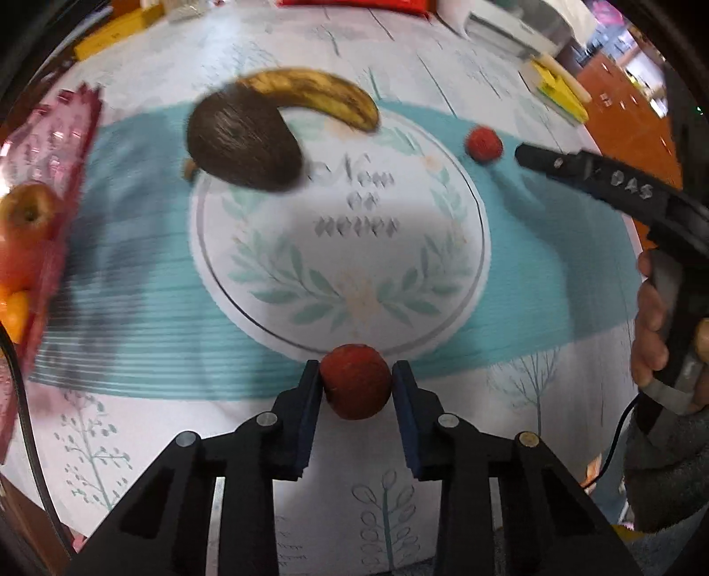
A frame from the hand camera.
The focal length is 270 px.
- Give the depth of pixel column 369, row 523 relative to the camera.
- It's about 12.0 cm away.
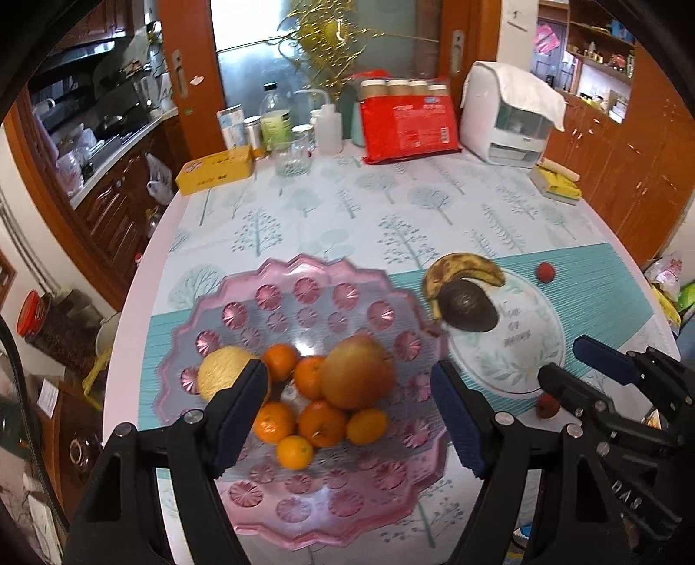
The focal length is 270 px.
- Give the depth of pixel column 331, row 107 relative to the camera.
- It's about 51.5 cm away.
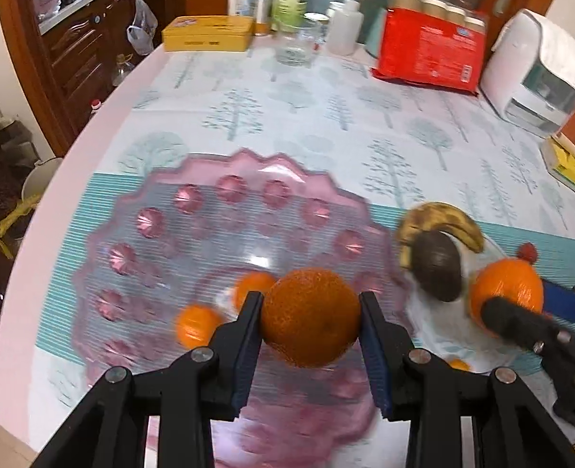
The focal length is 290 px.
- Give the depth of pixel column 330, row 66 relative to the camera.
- It's about 51.8 cm away.
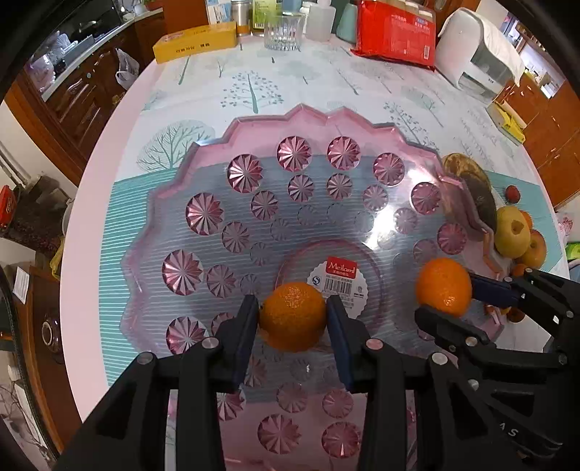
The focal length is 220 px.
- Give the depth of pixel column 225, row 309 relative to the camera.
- It's about 14.7 cm away.
